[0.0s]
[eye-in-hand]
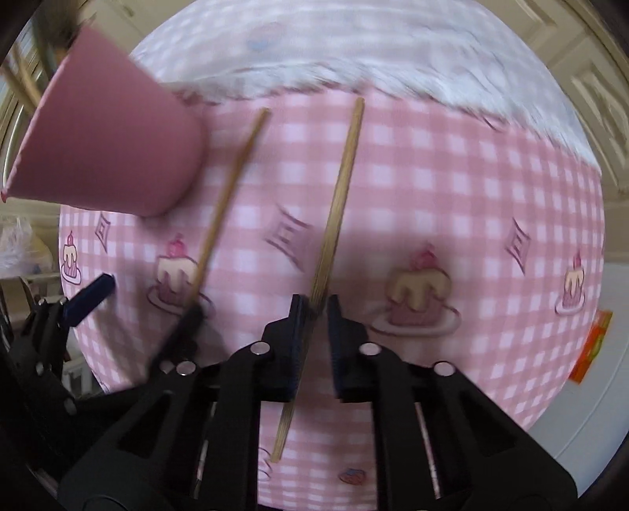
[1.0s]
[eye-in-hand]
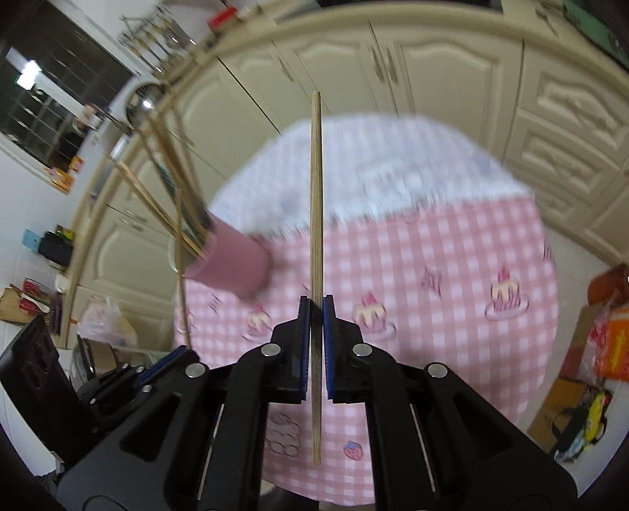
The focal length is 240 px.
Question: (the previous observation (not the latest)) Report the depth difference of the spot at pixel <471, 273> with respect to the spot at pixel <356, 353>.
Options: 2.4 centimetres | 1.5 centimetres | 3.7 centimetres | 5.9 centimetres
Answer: 3.7 centimetres

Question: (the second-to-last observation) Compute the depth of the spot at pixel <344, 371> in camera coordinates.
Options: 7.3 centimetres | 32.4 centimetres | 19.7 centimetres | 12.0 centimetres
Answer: 7.3 centimetres

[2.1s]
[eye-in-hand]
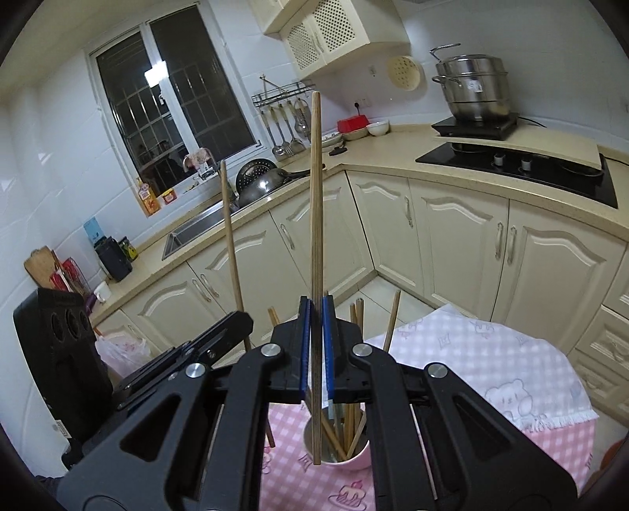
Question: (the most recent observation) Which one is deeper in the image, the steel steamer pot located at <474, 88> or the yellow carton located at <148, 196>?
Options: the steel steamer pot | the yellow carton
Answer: the yellow carton

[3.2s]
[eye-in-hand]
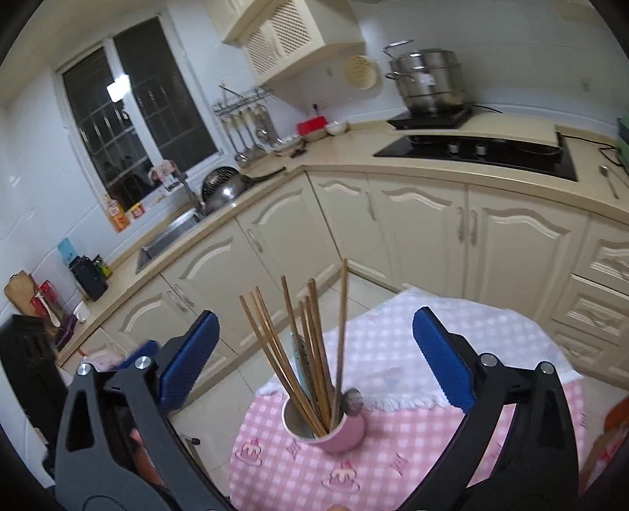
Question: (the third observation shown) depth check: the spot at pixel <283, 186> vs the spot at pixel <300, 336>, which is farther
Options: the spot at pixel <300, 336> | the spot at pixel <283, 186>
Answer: the spot at pixel <283, 186>

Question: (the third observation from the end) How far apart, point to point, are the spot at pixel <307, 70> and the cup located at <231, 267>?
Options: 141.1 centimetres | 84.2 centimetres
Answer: 84.2 centimetres

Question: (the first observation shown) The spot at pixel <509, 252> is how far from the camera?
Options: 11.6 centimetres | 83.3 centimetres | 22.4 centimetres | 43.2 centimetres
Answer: 11.6 centimetres

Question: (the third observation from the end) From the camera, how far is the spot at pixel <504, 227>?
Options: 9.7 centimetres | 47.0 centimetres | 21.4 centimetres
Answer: 21.4 centimetres

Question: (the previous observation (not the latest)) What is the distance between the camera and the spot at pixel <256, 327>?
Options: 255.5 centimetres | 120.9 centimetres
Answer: 120.9 centimetres

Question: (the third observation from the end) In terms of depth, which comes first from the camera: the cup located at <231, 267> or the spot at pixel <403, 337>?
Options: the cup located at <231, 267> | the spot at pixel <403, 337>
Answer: the spot at pixel <403, 337>

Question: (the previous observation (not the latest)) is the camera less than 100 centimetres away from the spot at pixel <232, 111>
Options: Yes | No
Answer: No

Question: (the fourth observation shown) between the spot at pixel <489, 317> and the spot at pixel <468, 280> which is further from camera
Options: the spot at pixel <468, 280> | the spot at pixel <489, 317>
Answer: the spot at pixel <468, 280>

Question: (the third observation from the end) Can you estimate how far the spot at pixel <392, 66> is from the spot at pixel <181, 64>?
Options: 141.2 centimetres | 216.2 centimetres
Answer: 141.2 centimetres

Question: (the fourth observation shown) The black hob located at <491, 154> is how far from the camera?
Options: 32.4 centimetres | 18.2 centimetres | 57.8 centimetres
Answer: 57.8 centimetres

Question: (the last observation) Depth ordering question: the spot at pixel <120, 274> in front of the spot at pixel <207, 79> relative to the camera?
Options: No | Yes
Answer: Yes

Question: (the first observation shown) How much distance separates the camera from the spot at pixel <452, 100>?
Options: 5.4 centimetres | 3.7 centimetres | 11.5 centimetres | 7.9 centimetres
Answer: 11.5 centimetres

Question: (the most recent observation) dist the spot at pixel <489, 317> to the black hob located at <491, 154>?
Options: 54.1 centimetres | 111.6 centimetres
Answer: 54.1 centimetres

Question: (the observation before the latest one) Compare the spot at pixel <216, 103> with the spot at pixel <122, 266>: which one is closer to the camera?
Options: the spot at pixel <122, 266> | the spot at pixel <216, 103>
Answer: the spot at pixel <122, 266>

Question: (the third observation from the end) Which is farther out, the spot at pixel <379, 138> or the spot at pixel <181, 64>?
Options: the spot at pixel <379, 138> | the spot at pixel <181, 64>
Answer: the spot at pixel <181, 64>

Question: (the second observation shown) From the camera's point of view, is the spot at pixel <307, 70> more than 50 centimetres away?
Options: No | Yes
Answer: Yes

